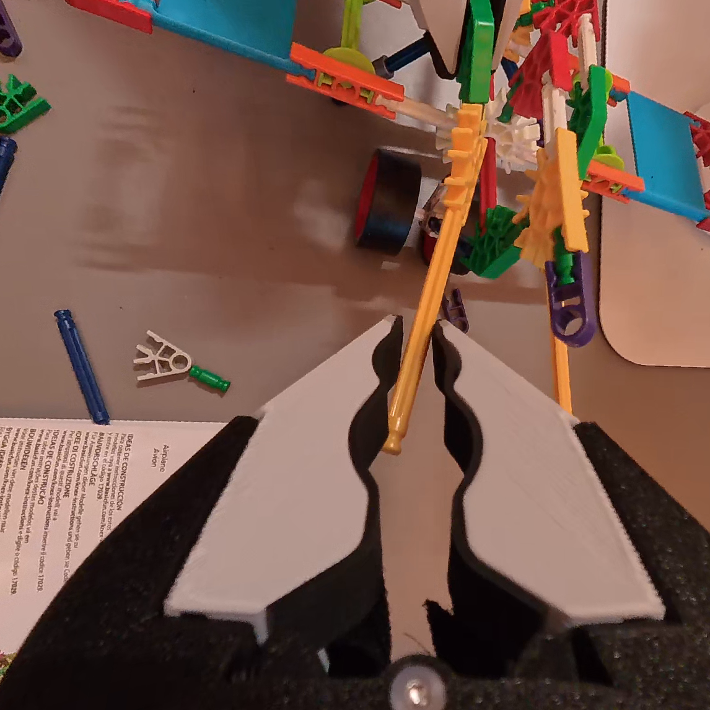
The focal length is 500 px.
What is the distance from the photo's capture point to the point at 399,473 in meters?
0.25

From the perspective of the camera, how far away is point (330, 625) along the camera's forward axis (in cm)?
7.0

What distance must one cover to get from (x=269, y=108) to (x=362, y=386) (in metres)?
0.20

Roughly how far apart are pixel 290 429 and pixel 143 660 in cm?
4.2

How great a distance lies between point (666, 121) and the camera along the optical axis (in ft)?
0.70

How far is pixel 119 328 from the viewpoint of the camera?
9.54 inches

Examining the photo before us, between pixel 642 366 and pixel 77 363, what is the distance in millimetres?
281

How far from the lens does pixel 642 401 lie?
0.26 m

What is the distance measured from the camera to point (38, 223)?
0.24 metres

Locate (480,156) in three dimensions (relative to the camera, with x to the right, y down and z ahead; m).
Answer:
(0.040, -0.060, 0.151)

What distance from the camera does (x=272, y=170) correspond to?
251mm

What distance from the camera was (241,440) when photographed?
0.09m

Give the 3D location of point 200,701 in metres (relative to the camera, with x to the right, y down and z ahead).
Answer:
(-0.015, 0.035, 0.052)

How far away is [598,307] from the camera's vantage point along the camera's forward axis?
0.27m

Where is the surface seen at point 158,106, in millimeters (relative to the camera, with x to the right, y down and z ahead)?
(-86, -112, 249)
